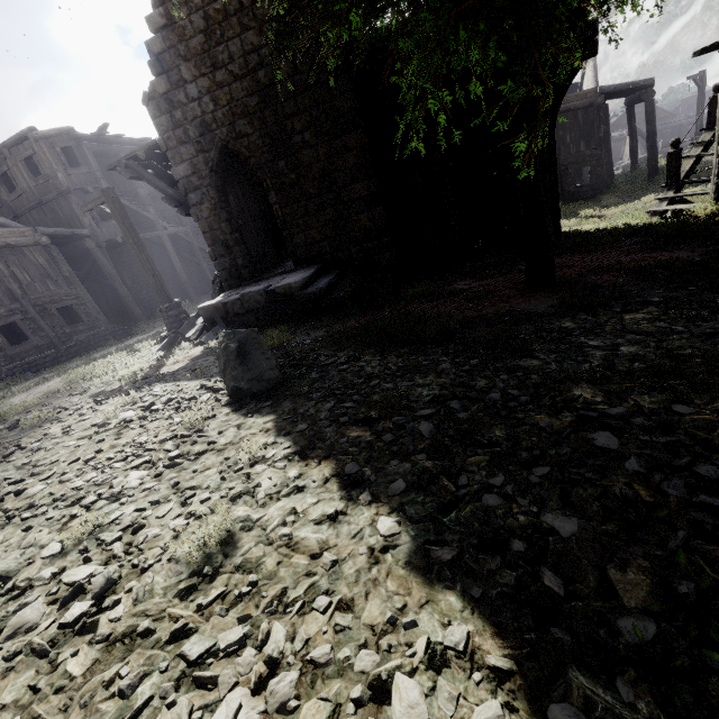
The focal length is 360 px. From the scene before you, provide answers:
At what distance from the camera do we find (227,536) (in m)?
2.60

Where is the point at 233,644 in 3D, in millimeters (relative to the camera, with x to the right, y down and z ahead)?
(-645, 1453, 1834)

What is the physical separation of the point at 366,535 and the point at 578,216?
64.4ft

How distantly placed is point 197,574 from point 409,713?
154 cm

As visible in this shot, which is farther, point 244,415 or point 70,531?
point 244,415

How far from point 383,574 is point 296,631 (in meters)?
0.54

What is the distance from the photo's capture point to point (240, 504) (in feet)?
9.52

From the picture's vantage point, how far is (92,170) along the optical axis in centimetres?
2002

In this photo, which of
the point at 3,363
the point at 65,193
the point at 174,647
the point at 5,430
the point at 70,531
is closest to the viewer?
the point at 174,647

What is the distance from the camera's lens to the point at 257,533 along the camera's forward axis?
257 centimetres

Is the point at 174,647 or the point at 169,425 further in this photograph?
the point at 169,425

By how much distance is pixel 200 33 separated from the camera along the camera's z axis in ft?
31.0

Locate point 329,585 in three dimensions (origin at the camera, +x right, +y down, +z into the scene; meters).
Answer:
(-0.17, 1.30, 2.06)

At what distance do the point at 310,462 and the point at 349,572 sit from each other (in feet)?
4.06

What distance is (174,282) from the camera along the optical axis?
26531mm

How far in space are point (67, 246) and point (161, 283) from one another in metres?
12.5

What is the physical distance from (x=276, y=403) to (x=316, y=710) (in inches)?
132

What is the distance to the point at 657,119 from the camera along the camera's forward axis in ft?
156

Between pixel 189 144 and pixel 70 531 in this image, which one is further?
pixel 189 144

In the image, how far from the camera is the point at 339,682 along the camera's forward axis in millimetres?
1611

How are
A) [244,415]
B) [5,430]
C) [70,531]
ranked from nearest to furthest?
[70,531] < [244,415] < [5,430]

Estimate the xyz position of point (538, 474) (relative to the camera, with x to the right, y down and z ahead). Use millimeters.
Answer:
(1239, 796, 2486)

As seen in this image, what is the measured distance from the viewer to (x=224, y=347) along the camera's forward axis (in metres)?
5.07
